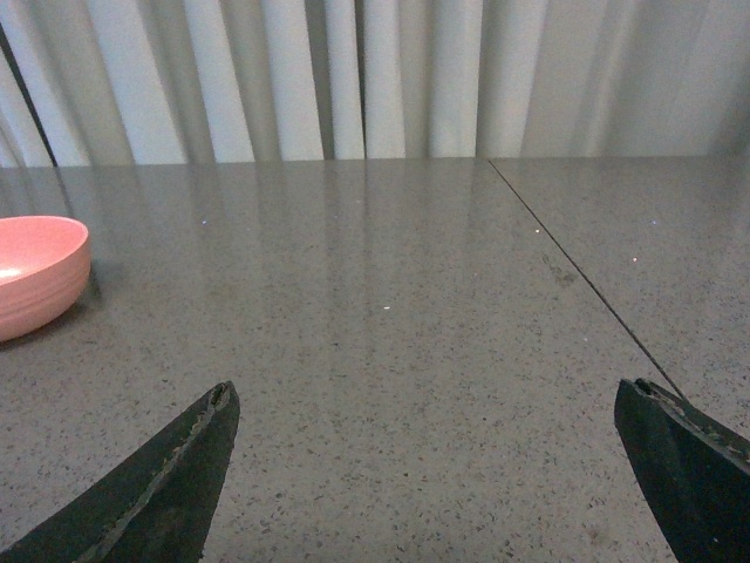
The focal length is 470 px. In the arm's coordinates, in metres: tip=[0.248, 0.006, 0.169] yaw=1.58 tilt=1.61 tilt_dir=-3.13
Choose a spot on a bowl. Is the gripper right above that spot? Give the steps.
Bowl: pixel (29, 293)
Where the gripper would land: below the picture
Offset right in the picture ≈ -0.231 m
Offset up in the picture ≈ 0.177 m
Picture right, in the arm's axes = (cos(yaw), sin(yaw)) = (cos(1.58), sin(1.58)) = (-0.009, 1.000)
Picture up, in the arm's axes = (-sin(yaw), cos(yaw)) = (-1.000, -0.009)
Move = offset right × picture right + offset up × picture up = -0.231 × (-0.009, 1.000) + 0.177 × (-1.000, -0.009) = (-0.175, -0.233) m
Target = tip + move = (0.248, 0.006) + (-0.175, -0.233) = (0.073, -0.227) m
Length of the move = √((-0.175)² + (-0.233)²) = 0.291 m
Lined up (within 0.02 m)? 0.291 ≥ 0.02, so no
